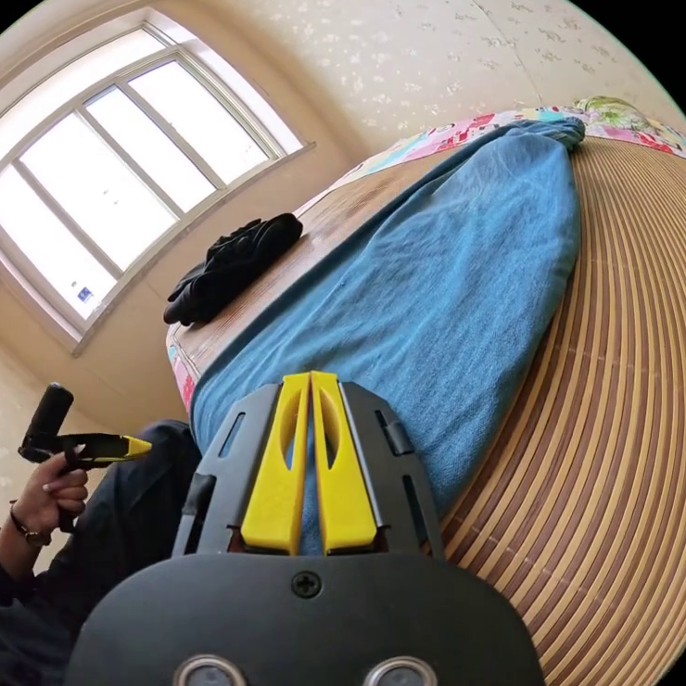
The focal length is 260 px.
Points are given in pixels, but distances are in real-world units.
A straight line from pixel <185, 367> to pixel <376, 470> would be 34.2 cm long.
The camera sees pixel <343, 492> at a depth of 6.4 cm.
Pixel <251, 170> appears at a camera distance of 120.5 cm.
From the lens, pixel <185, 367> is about 32.3 cm away.
